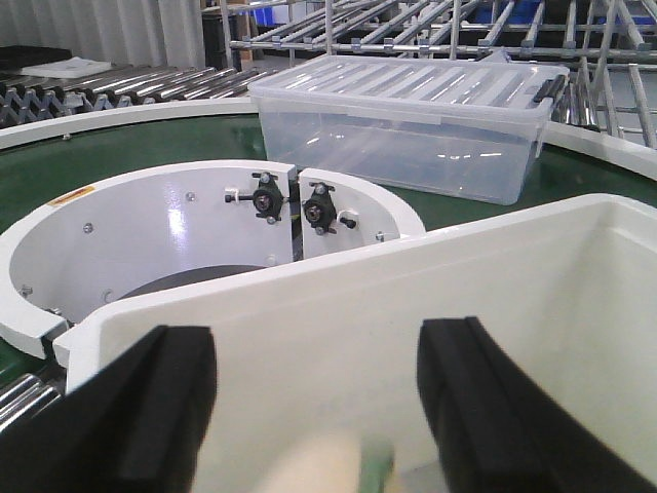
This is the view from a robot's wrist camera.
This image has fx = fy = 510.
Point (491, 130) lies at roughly 33 in from the camera.
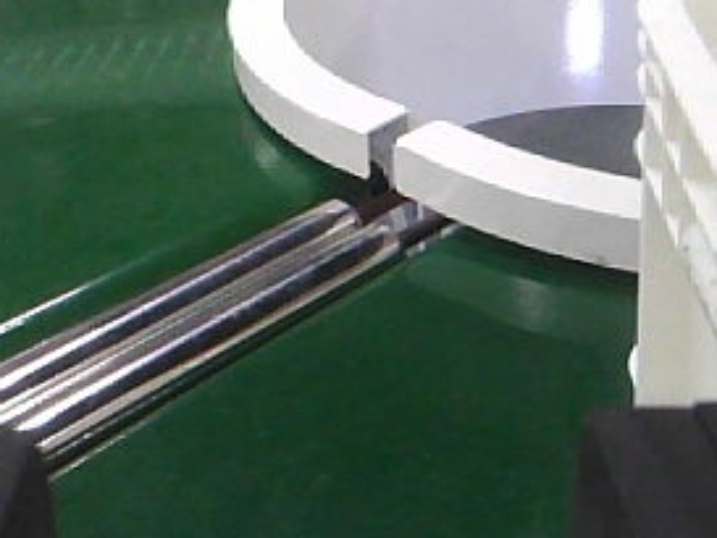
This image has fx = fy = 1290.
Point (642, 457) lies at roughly 4 in from the camera.
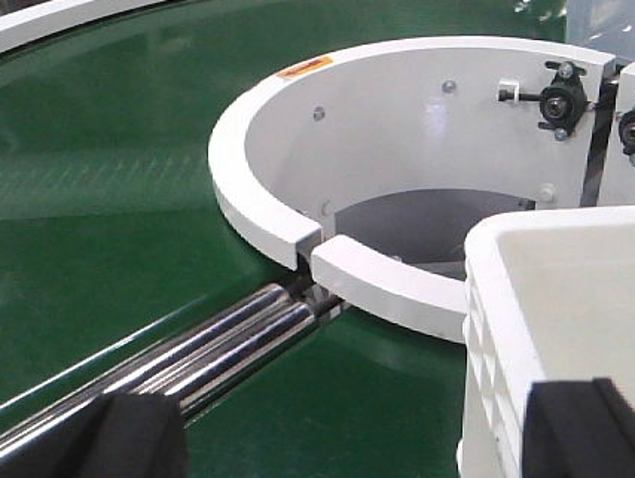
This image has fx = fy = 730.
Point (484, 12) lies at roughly 49 in from the camera.
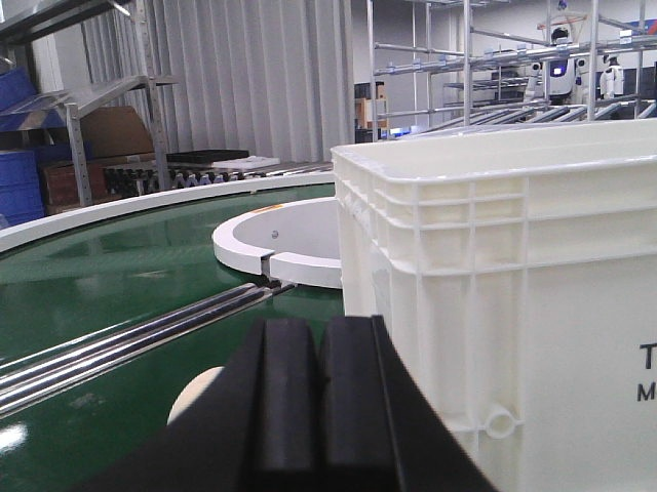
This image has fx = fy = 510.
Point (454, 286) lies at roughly 10 in from the camera.
